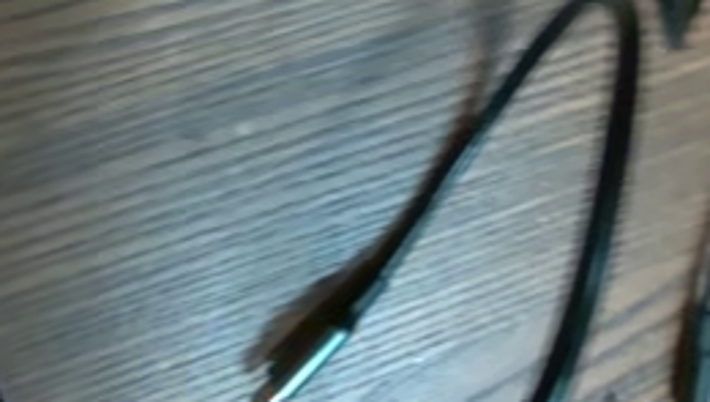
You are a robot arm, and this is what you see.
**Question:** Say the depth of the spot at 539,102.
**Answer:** 212 mm

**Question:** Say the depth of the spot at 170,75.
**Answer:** 190 mm

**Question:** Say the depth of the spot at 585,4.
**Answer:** 202 mm

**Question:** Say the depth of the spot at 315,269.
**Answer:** 218 mm

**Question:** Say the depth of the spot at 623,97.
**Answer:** 216 mm

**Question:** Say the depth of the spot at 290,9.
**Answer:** 189 mm

